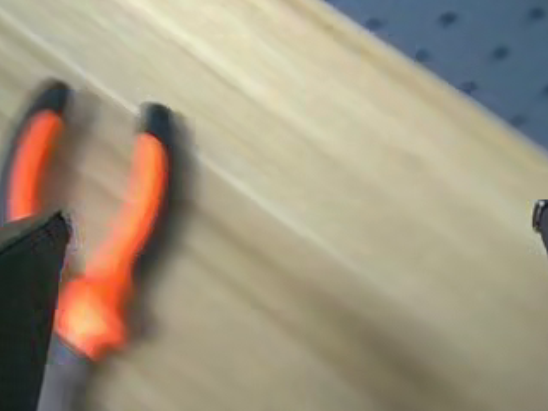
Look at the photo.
> I'd like the distance from the camera to the surface at <196, 277>. Reply in plain English.
Estimated at 227 mm.
> The surface at <284, 308> is how far from the surface at <401, 174>? Reply in plain English.
approx 73 mm
> What's the distance from my viewpoint to the surface at <129, 193>? Reply in plain English.
About 234 mm.
